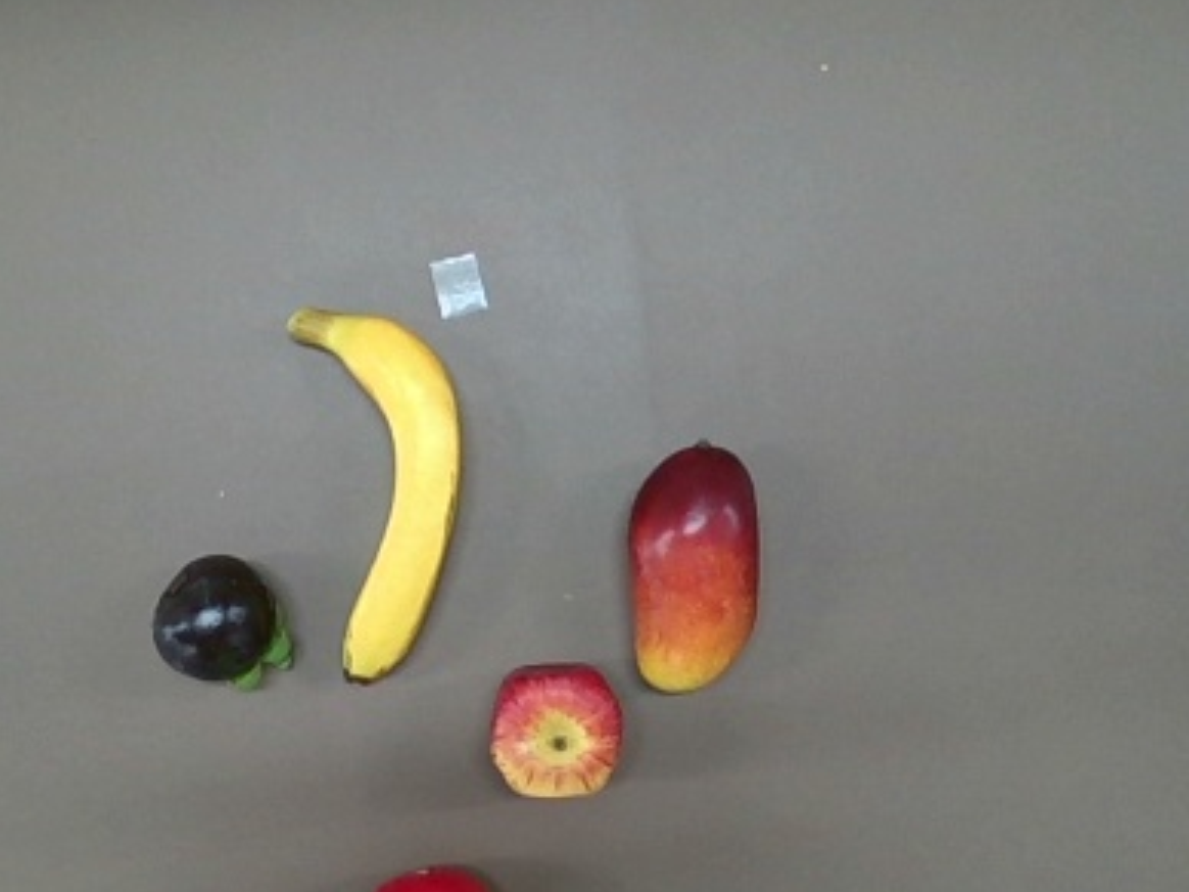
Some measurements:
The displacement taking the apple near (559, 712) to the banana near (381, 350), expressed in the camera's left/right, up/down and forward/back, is 9 centimetres left, 18 centimetres up and 2 centimetres forward.
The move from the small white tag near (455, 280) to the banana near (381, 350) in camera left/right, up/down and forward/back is 4 centimetres left, 4 centimetres down and 2 centimetres back.
